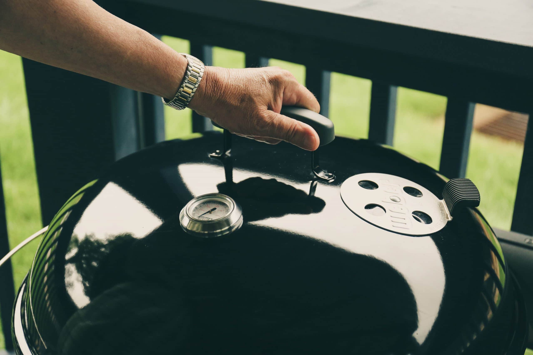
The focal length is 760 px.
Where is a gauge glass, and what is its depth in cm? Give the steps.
Pixel: (210, 209)
Endpoints: (188, 212), (232, 206)
Size in the image = √((232 − 188)² + (212 − 206)²) = 44 px
True size ≈ 5.1 cm
Distance from the camera = focal length × true size / size in the image = 760 × 5.1 / 44 = 88.1 cm
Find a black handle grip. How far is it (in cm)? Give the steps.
Pixel: (311, 121)
Endpoints: (212, 122), (333, 128)
Size in the image = √((333 − 212)² + (128 − 122)²) = 121 px
True size ≈ 14.6 cm
Distance from the camera = focal length × true size / size in the image = 760 × 14.6 / 121 = 91.7 cm
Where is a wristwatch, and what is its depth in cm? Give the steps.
Pixel: (187, 83)
Endpoints: (176, 109), (199, 59)
Size in the image = √((199 − 176)² + (109 − 59)²) = 55 px
True size ≈ 6.9 cm
Distance from the camera = focal length × true size / size in the image = 760 × 6.9 / 55 = 95.3 cm
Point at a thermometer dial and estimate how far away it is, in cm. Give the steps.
Pixel: (211, 215)
Endpoints: (179, 218), (242, 213)
Size in the image = √((242 − 179)² + (218 − 213)²) = 63 px
True size ≈ 7.1 cm
Distance from the camera = focal length × true size / size in the image = 760 × 7.1 / 63 = 85.7 cm
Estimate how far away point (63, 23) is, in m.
0.867
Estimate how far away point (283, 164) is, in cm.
95.9
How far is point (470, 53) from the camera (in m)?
0.932
